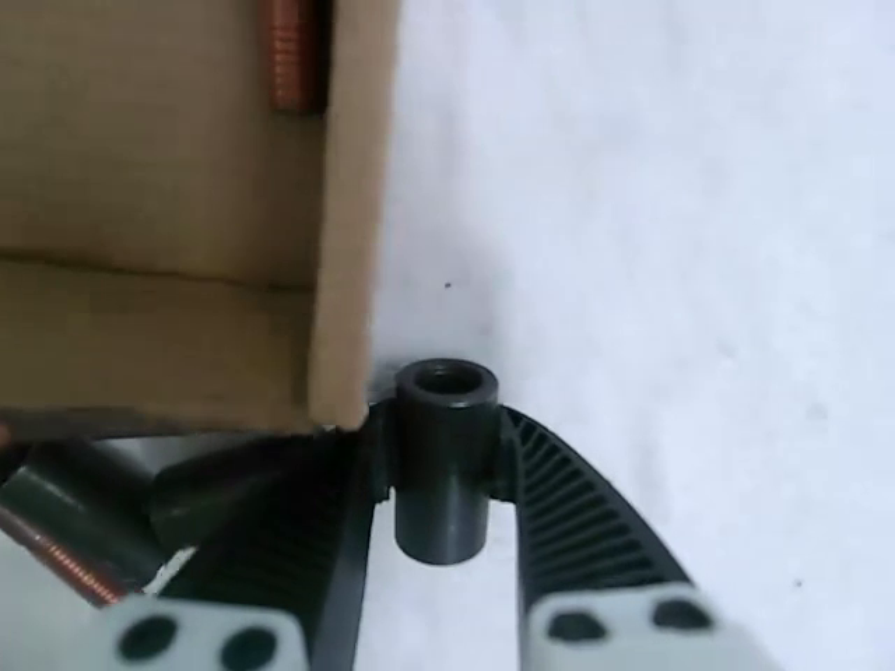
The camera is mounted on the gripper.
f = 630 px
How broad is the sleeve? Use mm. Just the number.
19
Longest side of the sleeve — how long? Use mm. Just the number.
42
